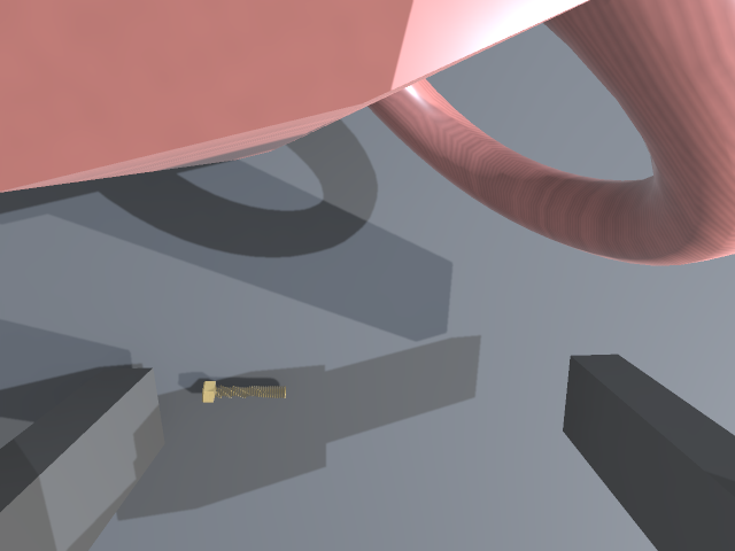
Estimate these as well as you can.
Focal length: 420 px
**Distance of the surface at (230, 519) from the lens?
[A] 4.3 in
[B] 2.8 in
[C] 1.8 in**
A

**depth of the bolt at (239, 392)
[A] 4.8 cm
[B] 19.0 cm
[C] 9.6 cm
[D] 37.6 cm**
C

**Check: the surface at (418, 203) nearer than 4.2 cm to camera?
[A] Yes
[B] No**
B

